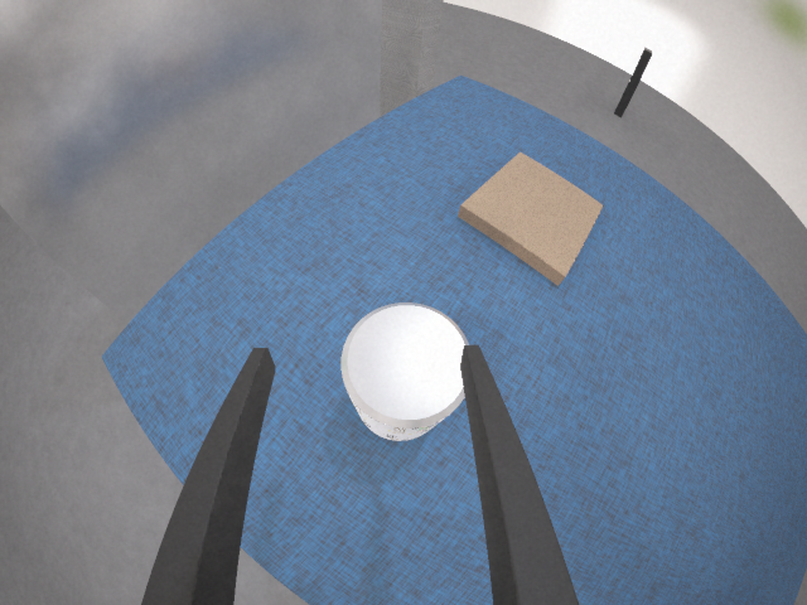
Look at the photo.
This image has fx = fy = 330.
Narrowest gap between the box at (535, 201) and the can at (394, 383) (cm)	16.4 centimetres
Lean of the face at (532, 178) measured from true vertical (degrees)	90 degrees
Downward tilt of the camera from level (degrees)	62 degrees
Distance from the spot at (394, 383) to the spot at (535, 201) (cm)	30.8 centimetres
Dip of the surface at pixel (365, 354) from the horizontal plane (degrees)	0 degrees
